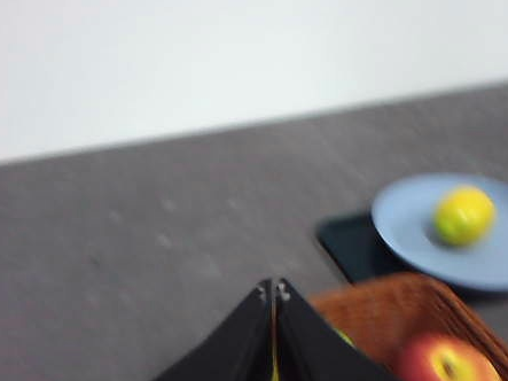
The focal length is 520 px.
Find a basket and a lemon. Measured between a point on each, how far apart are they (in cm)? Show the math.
Basket: at (380, 310), depth ~ 43.3 cm
Lemon: at (464, 214), depth ~ 54.2 cm
Gap in the image plane ~ 13.4 cm
Depth gap = 54.2 - 43.3 = 10.9 cm
Straight-line distance = sqrt(gap in the image plane**2 + depth gap**2) = sqrt(13.4**2 + 10.9**2) = 17.3 cm
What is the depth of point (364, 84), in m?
0.896
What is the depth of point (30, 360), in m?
0.450
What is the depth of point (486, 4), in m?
0.897
